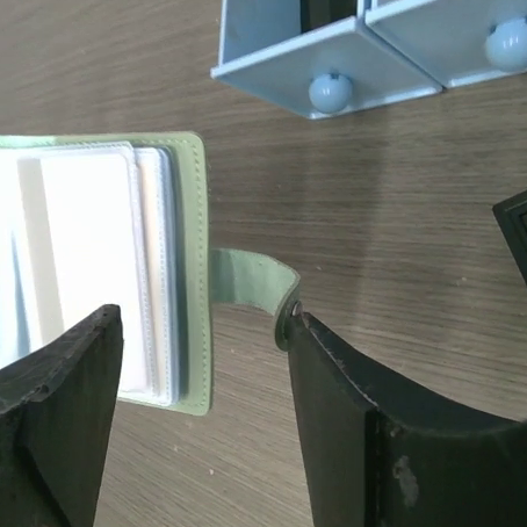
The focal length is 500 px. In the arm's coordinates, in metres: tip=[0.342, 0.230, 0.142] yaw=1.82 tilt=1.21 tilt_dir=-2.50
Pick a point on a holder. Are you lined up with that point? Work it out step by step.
Holder: pixel (44, 258)
Spot straight below the gripper: (396, 331)
Gap right in the picture: about -0.066 m
Gap up in the picture: about 0.025 m
Picture right, in the arm's axes = (cos(yaw), sin(yaw)) = (cos(1.82), sin(1.82)) = (-0.247, 0.969)
Picture up, in the arm's axes = (-sin(yaw), cos(yaw)) = (-0.969, -0.247)
Move = gap right * picture right + gap up * picture up = -0.066 * (-0.247, 0.969) + 0.025 * (-0.969, -0.247) = (-0.008, -0.070) m
Target = tip + move = (0.342, 0.230) + (-0.008, -0.070) = (0.334, 0.160) m
Length of the move = sqrt((-0.008)^2 + (-0.070)^2) = 0.070 m
Lined up (within 0.02 m)? 0.070 >= 0.02, so no
